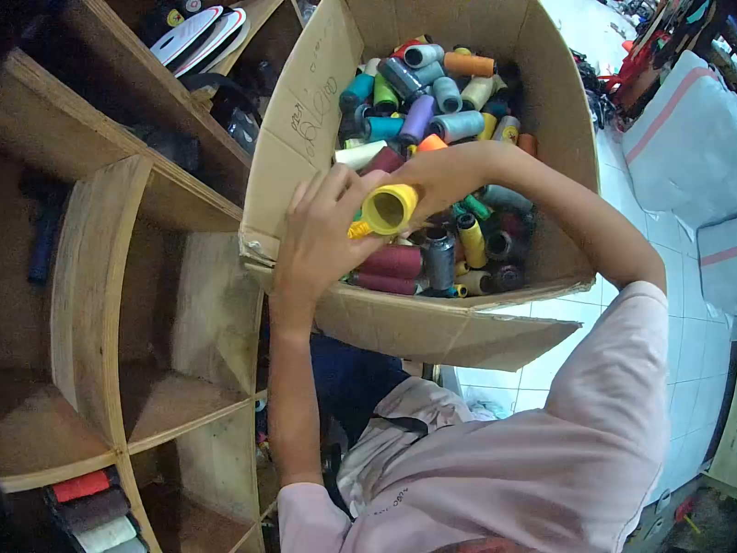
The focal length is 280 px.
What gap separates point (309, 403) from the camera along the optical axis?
29.4cm

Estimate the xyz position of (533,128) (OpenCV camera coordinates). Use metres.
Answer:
(0.352, -0.323, 0.473)

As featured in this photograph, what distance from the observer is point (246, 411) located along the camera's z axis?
0.486m

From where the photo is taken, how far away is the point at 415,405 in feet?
1.518

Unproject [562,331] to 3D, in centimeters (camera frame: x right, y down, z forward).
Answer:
(22.7, 6.4, 27.0)

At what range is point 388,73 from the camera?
1.571 ft

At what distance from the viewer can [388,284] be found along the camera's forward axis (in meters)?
0.468

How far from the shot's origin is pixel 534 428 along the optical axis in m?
0.191

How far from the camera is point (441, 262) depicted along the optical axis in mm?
474

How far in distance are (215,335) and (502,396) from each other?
100.0 cm

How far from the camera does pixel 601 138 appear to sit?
1055 mm

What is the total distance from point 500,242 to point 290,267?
0.361 metres

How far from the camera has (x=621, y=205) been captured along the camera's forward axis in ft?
3.063

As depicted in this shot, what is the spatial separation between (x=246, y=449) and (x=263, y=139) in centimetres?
56.9

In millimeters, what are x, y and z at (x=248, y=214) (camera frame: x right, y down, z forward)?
(-153, -78, 331)
